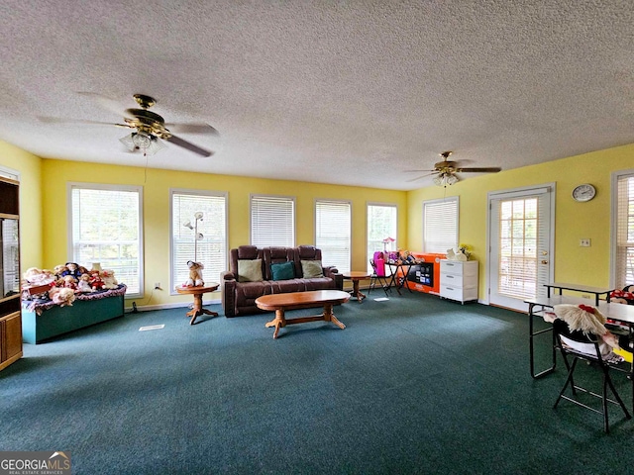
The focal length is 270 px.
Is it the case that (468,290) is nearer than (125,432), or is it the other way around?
(125,432)

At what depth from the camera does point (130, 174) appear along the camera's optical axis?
4715 mm

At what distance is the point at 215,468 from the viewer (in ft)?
5.10

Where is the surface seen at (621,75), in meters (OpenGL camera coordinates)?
(2.24, 1.19, -1.99)

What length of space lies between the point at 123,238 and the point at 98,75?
342cm

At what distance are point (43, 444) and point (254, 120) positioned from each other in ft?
9.80

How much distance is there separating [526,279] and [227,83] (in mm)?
5343

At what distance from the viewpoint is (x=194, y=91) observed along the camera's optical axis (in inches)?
88.8

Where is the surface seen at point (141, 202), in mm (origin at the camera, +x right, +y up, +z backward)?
(-3110, 622, -4773)

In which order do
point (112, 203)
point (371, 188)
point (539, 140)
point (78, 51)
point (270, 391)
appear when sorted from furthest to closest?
1. point (371, 188)
2. point (112, 203)
3. point (539, 140)
4. point (270, 391)
5. point (78, 51)

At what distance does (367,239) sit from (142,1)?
5.97m

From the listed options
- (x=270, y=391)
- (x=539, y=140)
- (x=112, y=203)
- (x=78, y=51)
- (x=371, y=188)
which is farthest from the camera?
(x=371, y=188)

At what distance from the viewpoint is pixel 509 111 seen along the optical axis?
101 inches

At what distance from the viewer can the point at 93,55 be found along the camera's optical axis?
5.91 ft

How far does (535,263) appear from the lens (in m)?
4.51

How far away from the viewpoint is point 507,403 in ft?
7.06

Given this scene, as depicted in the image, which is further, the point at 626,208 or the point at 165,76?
the point at 626,208

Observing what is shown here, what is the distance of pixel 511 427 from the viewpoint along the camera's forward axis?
1.89 m

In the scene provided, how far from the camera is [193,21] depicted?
1506 mm

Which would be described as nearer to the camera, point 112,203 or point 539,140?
point 539,140

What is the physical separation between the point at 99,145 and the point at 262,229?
292cm

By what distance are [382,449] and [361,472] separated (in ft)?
0.75

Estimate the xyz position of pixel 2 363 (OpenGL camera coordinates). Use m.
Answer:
(-3.11, -1.25, -2.67)
